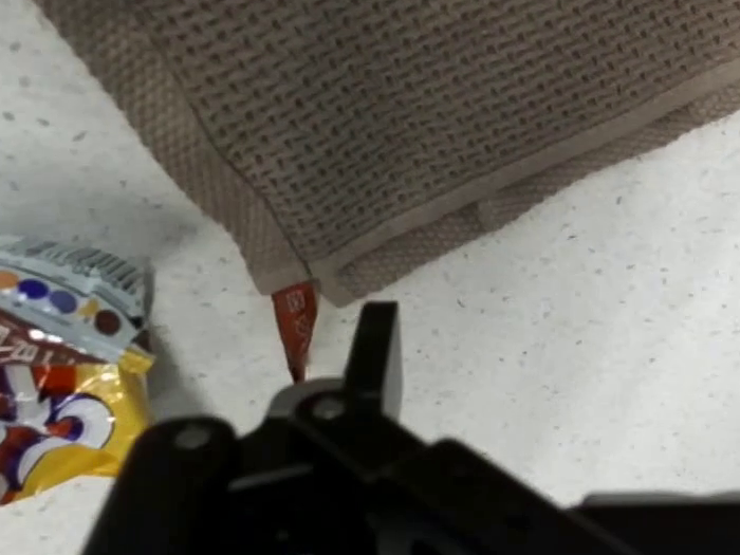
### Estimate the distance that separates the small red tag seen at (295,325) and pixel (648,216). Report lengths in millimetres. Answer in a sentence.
A straight line from the small red tag seen at (295,325) to pixel (648,216) would be 129 mm long.

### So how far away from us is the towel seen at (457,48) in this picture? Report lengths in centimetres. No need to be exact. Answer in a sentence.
From where the picture was taken, the towel seen at (457,48) is about 20 cm away.

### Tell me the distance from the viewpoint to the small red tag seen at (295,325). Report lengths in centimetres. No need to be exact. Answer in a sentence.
From the lens, the small red tag seen at (295,325) is about 24 cm away.

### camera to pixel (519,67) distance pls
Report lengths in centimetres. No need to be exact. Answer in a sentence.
From where the picture was taken, pixel (519,67) is about 21 cm away.

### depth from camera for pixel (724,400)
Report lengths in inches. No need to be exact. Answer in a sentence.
The camera is separated from pixel (724,400) by 14 in.

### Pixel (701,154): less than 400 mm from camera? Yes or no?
yes

